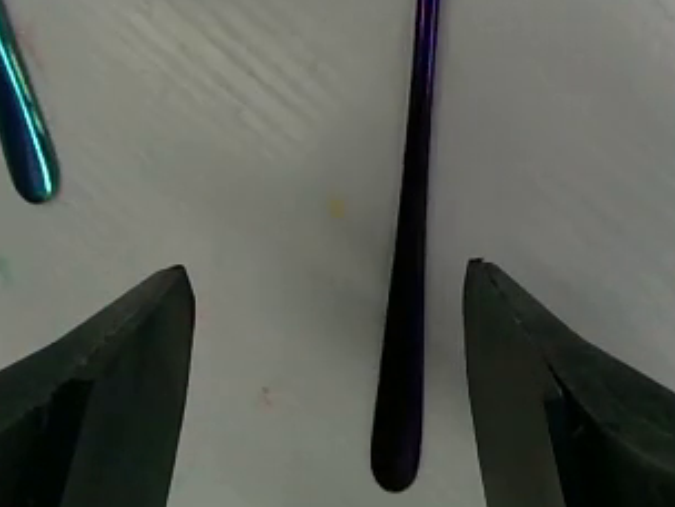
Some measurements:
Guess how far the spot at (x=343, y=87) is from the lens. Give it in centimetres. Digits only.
18.7
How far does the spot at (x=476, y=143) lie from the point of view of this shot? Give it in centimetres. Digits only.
18.5
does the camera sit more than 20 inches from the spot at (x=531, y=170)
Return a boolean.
False
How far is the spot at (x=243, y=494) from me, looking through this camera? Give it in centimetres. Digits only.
22.5
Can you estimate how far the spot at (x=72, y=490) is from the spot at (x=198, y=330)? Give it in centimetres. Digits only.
12.4
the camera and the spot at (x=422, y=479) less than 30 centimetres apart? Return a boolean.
True
